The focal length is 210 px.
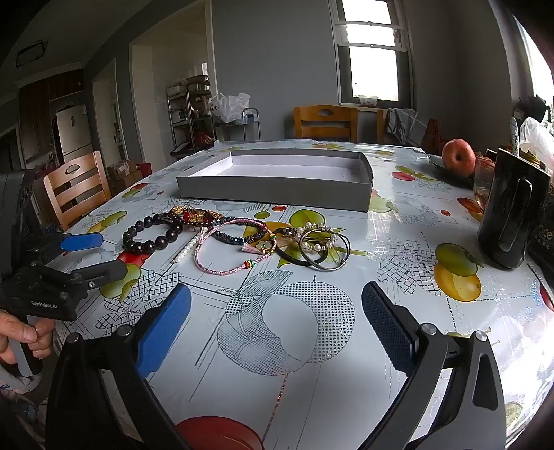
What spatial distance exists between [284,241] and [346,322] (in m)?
0.103

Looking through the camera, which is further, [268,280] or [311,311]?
[268,280]

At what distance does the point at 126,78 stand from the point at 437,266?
2.848m

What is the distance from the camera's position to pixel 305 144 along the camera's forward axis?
2.134ft

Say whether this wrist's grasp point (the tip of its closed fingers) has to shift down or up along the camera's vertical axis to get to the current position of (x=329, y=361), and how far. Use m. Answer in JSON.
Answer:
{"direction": "down", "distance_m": 0.040}

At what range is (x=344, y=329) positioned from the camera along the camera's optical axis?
0.119 meters

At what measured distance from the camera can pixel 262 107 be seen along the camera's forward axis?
4.468 feet

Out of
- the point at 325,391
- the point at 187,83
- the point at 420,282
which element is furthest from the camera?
the point at 187,83

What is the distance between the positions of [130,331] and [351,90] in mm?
1601

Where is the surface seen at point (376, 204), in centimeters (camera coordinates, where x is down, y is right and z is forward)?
(-3.1, 13.8, 26.4)

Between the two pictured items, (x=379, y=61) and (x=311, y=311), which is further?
(x=379, y=61)

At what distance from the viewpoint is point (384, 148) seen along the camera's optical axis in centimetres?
58.8

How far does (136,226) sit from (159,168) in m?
2.478

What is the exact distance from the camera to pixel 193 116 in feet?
7.353

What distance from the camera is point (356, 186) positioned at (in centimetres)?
23.3

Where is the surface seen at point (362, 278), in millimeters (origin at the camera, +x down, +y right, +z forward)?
(41, 70, 156)

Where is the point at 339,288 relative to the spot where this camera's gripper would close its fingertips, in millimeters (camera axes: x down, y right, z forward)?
(9, 48, 21)

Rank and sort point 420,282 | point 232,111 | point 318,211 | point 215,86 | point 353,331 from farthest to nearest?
1. point 215,86
2. point 232,111
3. point 318,211
4. point 420,282
5. point 353,331

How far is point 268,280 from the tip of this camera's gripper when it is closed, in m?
0.036

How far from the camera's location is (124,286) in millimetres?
159

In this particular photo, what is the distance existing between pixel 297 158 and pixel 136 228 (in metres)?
0.327

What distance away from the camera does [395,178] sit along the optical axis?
350 mm

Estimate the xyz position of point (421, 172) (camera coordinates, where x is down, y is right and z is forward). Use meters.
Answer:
(-0.121, 0.330, 0.383)

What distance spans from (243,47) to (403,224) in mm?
1656

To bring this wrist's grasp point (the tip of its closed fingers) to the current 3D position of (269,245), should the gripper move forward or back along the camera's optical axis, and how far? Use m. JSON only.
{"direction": "forward", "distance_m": 0.071}

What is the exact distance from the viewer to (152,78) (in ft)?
5.683

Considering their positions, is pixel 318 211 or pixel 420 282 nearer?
pixel 420 282
